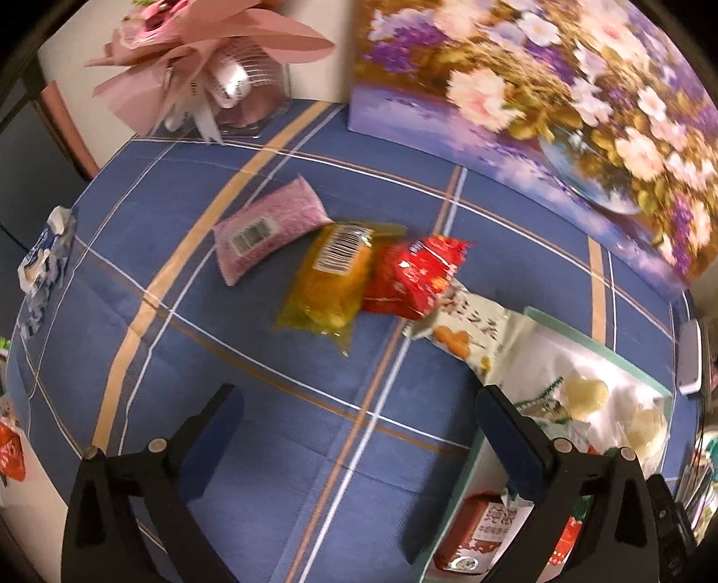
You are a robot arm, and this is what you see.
[request] How much distance separates the camera from the cream packet @ <471, 333>?
1: 18 centimeters
2: 11 centimeters
3: 7 centimeters
[reply] 1
[request] Quick check: how far is the cream packet @ <471, 333> from the yellow packet @ <330, 280>?
1: 5 centimeters
2: 22 centimeters
3: 10 centimeters
4: 2 centimeters
[reply] 3
[request] Say how much deeper the pink packet @ <269, 228> sits than the yellow packet @ <330, 280>.
1: 2 centimeters
2: 8 centimeters
3: 3 centimeters
4: 5 centimeters
[reply] 3
[request] Depth to the spot at pixel <278, 172>, please.
1: 50 centimeters
2: 94 centimeters
3: 27 centimeters
4: 176 centimeters
[reply] 3
[request] Where along the depth axis is the spot at pixel <249, 311>, counting from the camera?
1: 21 centimeters
2: 10 centimeters
[reply] 1
